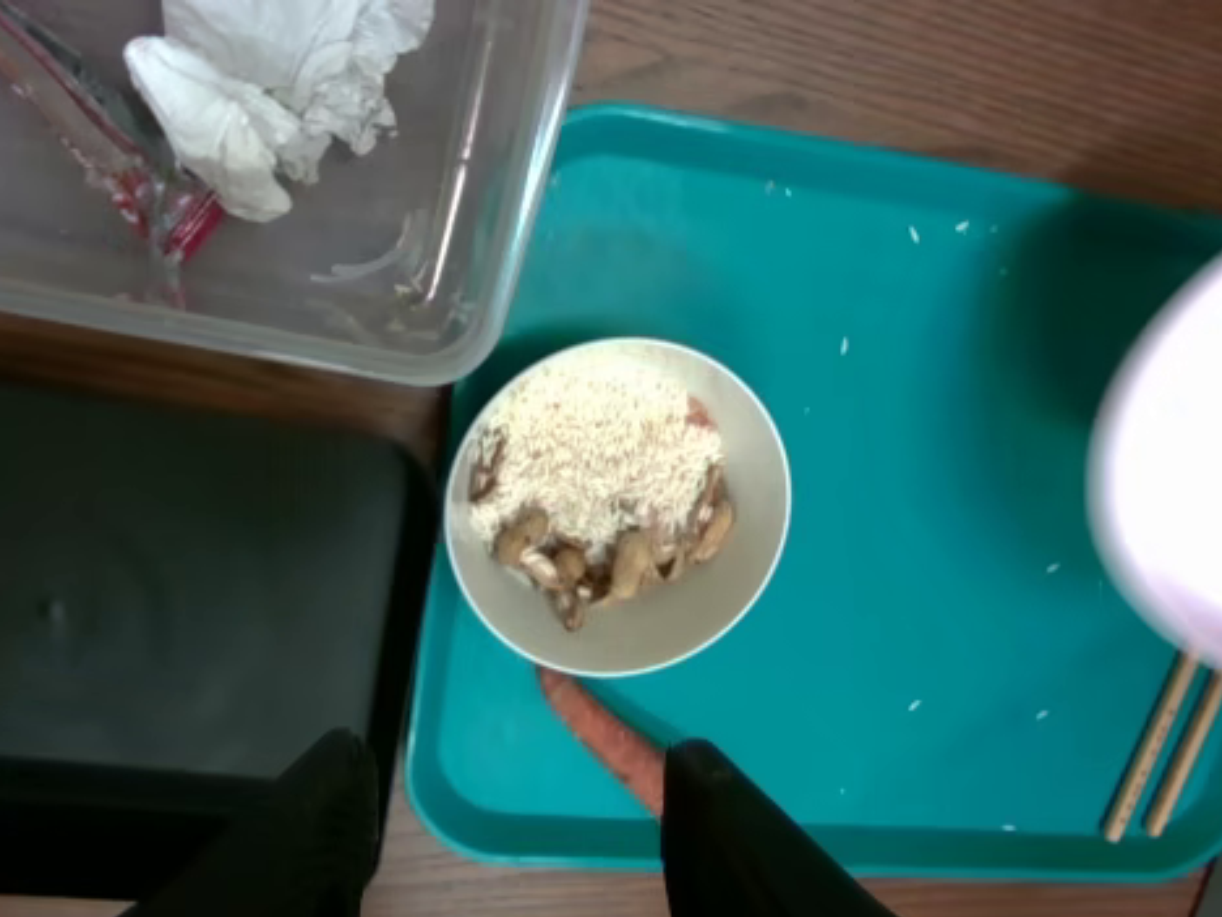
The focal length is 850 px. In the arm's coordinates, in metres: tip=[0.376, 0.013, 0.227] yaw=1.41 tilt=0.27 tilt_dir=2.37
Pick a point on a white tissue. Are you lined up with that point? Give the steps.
White tissue: pixel (262, 77)
Going straight down, the gripper lands at: (426, 418)
Error right in the image ~ -0.047 m
Error up in the image ~ 0.109 m
Image right, in the arm's axes = (cos(yaw), sin(yaw)) = (cos(1.41), sin(1.41)) = (0.160, 0.987)
Image up, in the arm's axes = (-sin(yaw), cos(yaw)) = (-0.987, 0.160)
Move = error right * image right + error up * image up = -0.047 * (0.160, 0.987) + 0.109 * (-0.987, 0.160) = (-0.115, -0.029) m
New position = tip + move = (0.376, 0.013) + (-0.115, -0.029) = (0.261, -0.016) m
Length of the move = sqrt((-0.115)**2 + (-0.029)**2) = 0.119 m
Lined up (within 0.02 m)? 0.119 >= 0.02, so no
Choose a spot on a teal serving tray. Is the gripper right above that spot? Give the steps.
Teal serving tray: pixel (923, 296)
Going straight down, the gripper lands at: (426, 418)
Error right in the image ~ 0.195 m
Error up in the image ~ 0.046 m
Image right, in the arm's axes = (cos(yaw), sin(yaw)) = (cos(1.41), sin(1.41)) = (0.160, 0.987)
Image up, in the arm's axes = (-sin(yaw), cos(yaw)) = (-0.987, 0.160)
Move = error right * image right + error up * image up = 0.195 * (0.160, 0.987) + 0.046 * (-0.987, 0.160) = (-0.014, 0.200) m
New position = tip + move = (0.376, 0.013) + (-0.014, 0.200) = (0.362, 0.213) m
Length of the move = sqrt((-0.014)**2 + 0.200**2) = 0.200 m
Lined up (within 0.02 m)? 0.200 >= 0.02, so no
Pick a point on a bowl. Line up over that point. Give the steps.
Bowl: pixel (651, 630)
Going straight down, the gripper lands at: (426, 418)
Error right in the image ~ 0.080 m
Error up in the image ~ -0.075 m
Image right, in the arm's axes = (cos(yaw), sin(yaw)) = (cos(1.41), sin(1.41)) = (0.160, 0.987)
Image up, in the arm's axes = (-sin(yaw), cos(yaw)) = (-0.987, 0.160)
Move = error right * image right + error up * image up = 0.080 * (0.160, 0.987) + (-0.075) * (-0.987, 0.160) = (0.087, 0.067) m
New position = tip + move = (0.376, 0.013) + (0.087, 0.067) = (0.463, 0.080) m
Length of the move = sqrt(0.087**2 + 0.067**2) = 0.110 m
Already lined up (within 0.02 m)? 0.110 >= 0.02, so no
